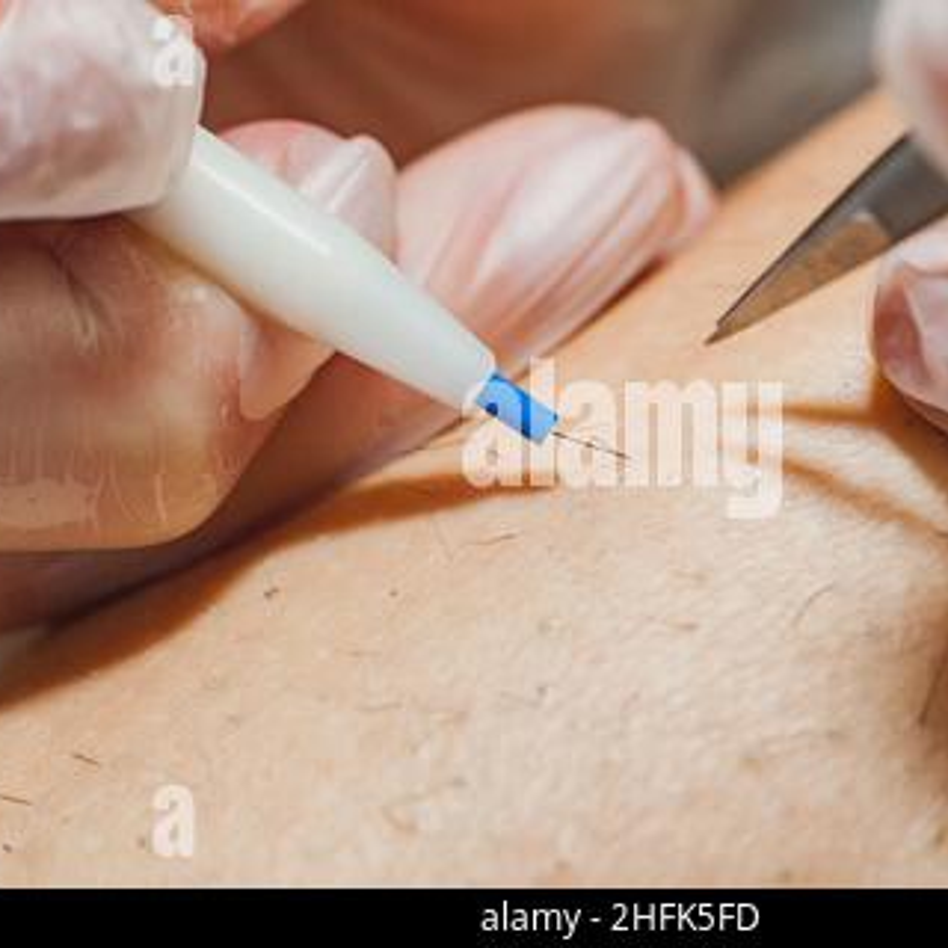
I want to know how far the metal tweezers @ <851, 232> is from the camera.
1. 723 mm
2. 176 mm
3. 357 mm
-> 2
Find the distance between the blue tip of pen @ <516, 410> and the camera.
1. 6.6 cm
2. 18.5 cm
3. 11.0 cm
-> 2
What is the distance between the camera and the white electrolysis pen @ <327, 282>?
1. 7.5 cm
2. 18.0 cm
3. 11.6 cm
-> 2
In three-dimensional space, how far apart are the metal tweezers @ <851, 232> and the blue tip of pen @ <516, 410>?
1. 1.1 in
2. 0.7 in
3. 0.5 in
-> 1
